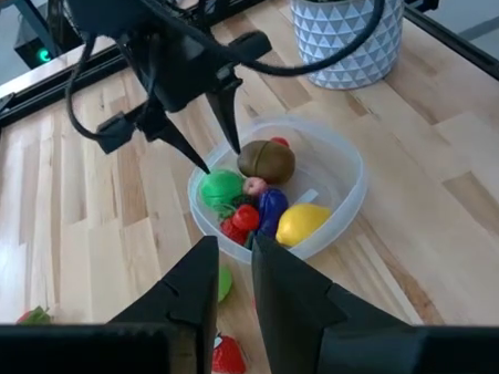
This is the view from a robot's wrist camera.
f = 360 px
i need the depth for the small red toy strawberry at <229, 362>
I need it in m. Leave out the unit. 0.310
Does the green ball at <221, 184> measure less than 0.1 meters from side to side? Yes or no? yes
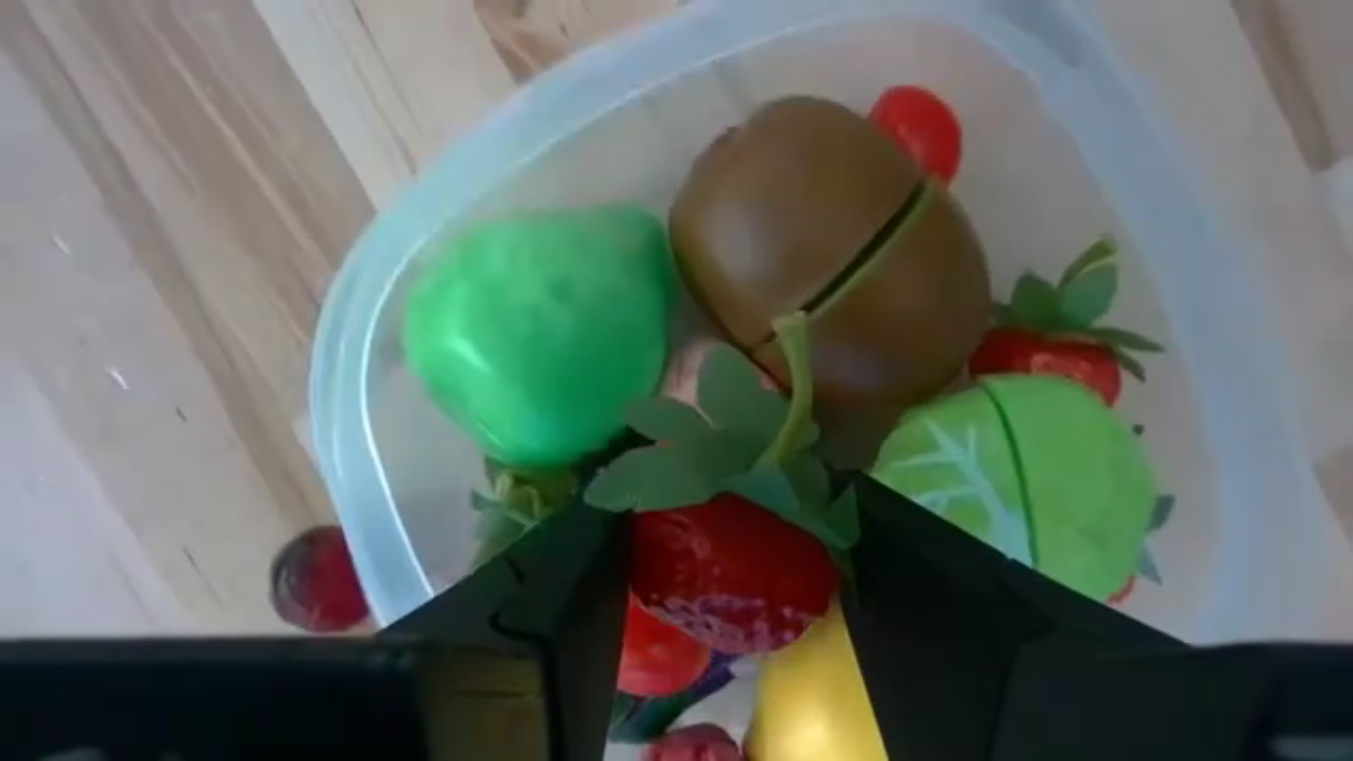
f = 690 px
i need the depth for the cherry at <318, 588>
I need it in m. Leave out the unit. 0.148
Does the produce at <538, 307> measure less than 0.06 meters from side to side? Yes or no? yes
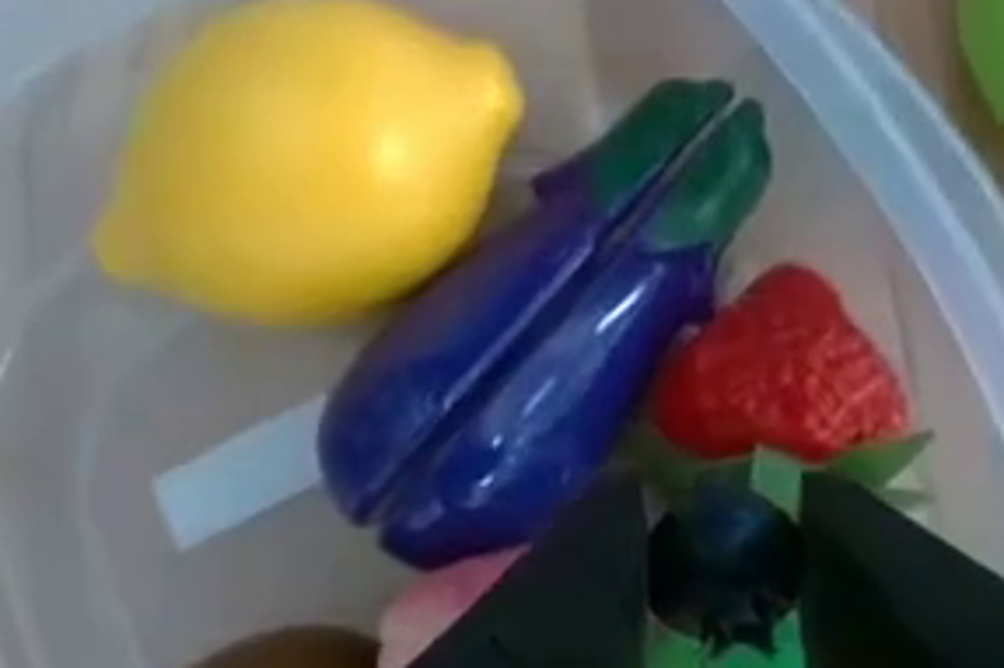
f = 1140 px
i need the depth for the purple eggplant at <484, 400>
I need it in m. Leave out the unit. 0.136
Does the yellow lemon at <330, 117> measure less than 0.059 meters from side to side? Yes or no? yes
